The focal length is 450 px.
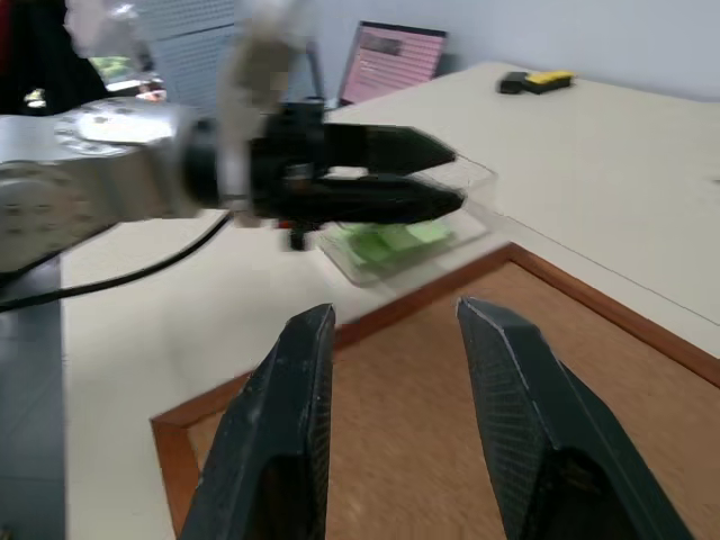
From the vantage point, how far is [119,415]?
271mm

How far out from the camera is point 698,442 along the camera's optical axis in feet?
0.69

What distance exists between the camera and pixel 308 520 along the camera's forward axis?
61mm

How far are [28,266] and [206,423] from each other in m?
0.12

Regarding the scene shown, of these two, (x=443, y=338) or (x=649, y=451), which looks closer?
(x=649, y=451)

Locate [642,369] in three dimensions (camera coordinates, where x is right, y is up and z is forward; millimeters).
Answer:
(161, -55, 246)

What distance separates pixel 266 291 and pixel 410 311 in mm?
120

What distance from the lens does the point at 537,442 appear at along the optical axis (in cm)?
6.1

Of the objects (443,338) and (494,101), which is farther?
(494,101)

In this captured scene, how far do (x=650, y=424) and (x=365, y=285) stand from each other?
0.656 feet

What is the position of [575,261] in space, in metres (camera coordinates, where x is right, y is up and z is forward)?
(0.170, 0.007, 0.341)

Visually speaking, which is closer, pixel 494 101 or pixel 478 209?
pixel 478 209

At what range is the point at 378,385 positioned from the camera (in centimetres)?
25.9

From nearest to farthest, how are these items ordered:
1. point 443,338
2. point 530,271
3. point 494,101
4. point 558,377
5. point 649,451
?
point 558,377
point 649,451
point 443,338
point 530,271
point 494,101

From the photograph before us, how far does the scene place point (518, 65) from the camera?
793mm

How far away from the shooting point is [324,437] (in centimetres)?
7.0

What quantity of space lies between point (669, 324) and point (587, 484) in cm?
28.0

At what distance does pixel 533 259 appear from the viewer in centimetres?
33.0

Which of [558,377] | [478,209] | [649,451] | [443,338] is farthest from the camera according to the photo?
[478,209]

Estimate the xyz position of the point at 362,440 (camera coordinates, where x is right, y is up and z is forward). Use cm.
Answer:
(0.4, -8.9, 23.2)

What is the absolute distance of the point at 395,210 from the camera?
22.4 cm

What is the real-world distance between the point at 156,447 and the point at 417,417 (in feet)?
0.47

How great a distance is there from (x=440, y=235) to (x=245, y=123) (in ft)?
0.71
